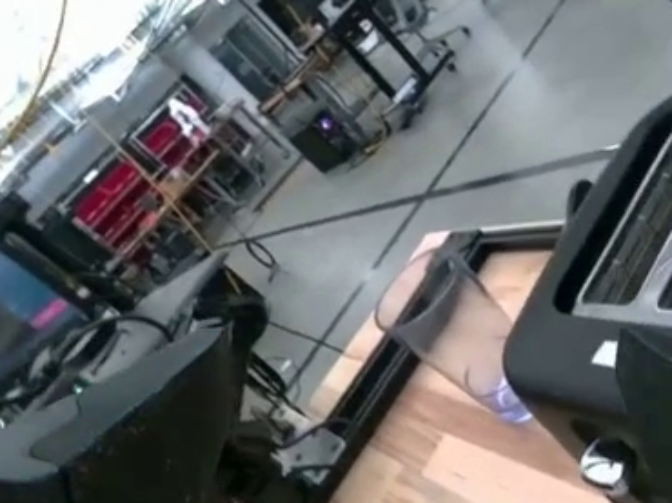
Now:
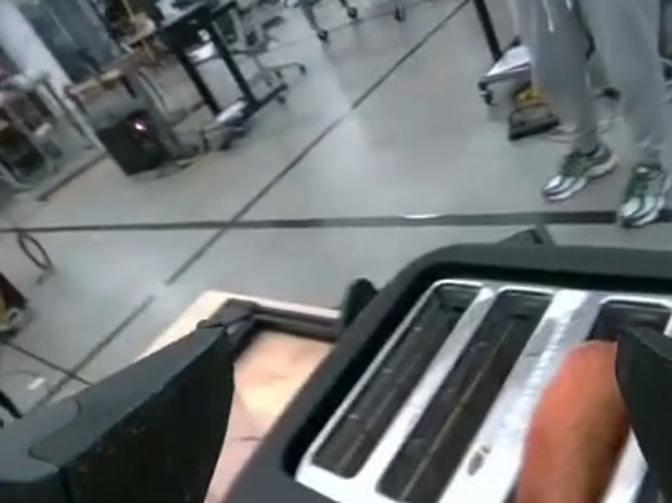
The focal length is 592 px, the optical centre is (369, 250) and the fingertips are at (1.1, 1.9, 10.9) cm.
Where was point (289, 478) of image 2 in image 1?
[567, 314]
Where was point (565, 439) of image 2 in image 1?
out of view
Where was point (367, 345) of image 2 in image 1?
[614, 200]
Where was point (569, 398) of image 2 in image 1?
out of view
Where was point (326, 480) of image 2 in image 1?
[604, 309]
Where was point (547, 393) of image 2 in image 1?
out of view
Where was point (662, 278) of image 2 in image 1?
out of view
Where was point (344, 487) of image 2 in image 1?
[625, 310]
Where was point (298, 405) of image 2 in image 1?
[557, 261]
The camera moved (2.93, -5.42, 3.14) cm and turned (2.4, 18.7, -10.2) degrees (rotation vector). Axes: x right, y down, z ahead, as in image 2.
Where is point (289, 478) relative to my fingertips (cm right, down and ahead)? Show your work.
In image 1: (567, 314)
Lens distortion: small
With the camera's turn undone = (567, 314) rotated by (-2.4, -18.7, 10.2) degrees = (353, 351)
Disparity in y = 351 - 478 = -127 px
Pixels from centre = 351 - 250 = 101 px
Depth = (focal length · move down - pixels from centre · move ahead) / disparity = (592 · (-5.42) - 101 · 3.14) / (-127) = (-3208.64 - 317.14) / (-127) = -3525.78 / (-127) = 27.8 cm
Right of the camera = (x - centre x) · depth / focal length = (289 - 369) · 27.8 / 592 = -3.8 cm
Down from the camera = (y - centre y) · depth / focal length = (478 - 250) · 27.8 / 592 = 10.7 cm
Offset = (right, down, depth) - fingertips = (-3.8, 10.7, 27.8) - (1.1, 1.9, 10.9) = (-4.9, 8.8, 16.9) cm
Would the fingertips close on that exact spot? no
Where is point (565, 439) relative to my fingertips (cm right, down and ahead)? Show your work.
In image 1: out of view, so can't triangulate
Depth by eye ≈ 22.3 cm
Right of the camera = (x - centre x) · depth / focal length = (565 - 369) · 22.3 / 592 = 7.4 cm
Down from the camera = (y - centre y) · depth / focal length = (439 - 250) · 22.3 / 592 = 7.1 cm
Offset = (right, down, depth) - fingertips = (7.4, 7.1, 22.3) - (1.1, 1.9, 10.9) = (6.3, 5.2, 11.4) cm
Would the fingertips close on that exact spot? no
